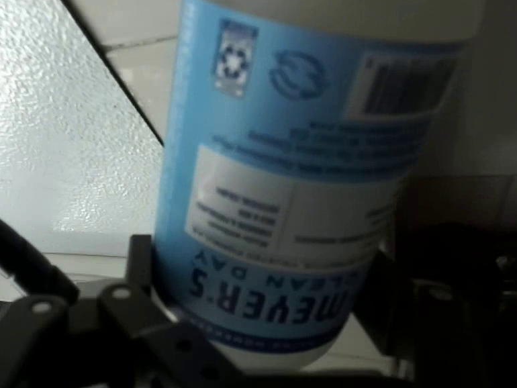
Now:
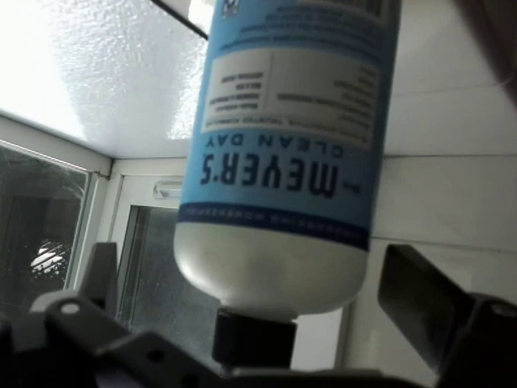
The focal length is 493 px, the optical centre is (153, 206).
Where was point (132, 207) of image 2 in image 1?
out of view
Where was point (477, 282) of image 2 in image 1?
out of view
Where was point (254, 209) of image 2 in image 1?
moved
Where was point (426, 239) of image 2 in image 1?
hidden
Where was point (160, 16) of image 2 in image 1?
[109, 88]
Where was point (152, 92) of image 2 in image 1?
[62, 171]
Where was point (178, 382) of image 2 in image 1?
on the gripper
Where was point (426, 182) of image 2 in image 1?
hidden
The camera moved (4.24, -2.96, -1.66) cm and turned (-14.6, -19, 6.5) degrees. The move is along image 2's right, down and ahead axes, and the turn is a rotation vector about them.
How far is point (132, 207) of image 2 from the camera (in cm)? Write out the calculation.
In image 1: out of view, so can't triangulate
Estimated depth ≈ 58.6 cm
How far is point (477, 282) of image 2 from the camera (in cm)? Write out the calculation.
In image 1: out of view, so can't triangulate
Estimated depth ≈ 33.1 cm
